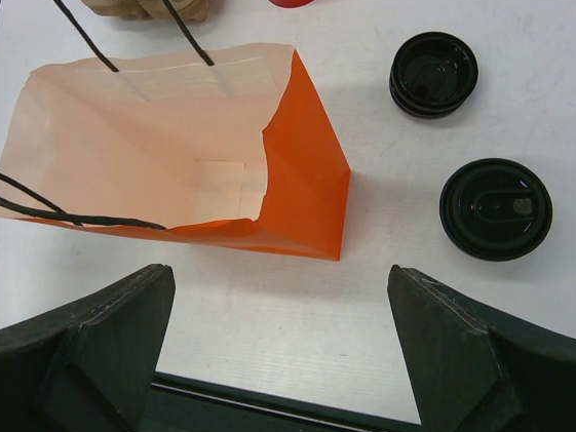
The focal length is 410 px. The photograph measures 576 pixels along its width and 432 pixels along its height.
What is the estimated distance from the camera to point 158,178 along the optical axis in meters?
0.457

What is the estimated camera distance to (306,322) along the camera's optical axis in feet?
1.540

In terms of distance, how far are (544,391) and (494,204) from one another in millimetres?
305

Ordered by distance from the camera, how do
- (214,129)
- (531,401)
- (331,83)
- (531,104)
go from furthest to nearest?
(331,83) → (531,104) → (214,129) → (531,401)

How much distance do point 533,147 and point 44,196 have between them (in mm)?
473

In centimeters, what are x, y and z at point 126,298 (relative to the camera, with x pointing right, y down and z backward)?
(-4.2, 2.1, -10.5)

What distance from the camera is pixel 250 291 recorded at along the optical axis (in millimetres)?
496

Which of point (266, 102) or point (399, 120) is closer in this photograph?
point (266, 102)

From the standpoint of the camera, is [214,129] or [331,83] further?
[331,83]

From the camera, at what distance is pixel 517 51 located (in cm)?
45.2

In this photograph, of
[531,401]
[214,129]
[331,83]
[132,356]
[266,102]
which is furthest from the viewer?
[331,83]

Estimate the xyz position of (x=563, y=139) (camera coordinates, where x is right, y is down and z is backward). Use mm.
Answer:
(290, -81, -424)

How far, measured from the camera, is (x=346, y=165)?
45.0cm

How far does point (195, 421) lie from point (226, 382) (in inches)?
2.41

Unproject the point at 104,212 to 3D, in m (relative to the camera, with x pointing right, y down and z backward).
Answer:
(-0.173, -0.003, -0.376)

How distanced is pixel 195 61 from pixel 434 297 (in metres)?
0.222

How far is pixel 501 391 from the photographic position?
7.5 cm

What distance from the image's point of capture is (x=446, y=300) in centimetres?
10.3

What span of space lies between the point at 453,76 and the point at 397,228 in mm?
176

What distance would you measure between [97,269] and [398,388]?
424 mm

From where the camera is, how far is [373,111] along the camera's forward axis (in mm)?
489

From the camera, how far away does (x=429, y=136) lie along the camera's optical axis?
1.525 ft
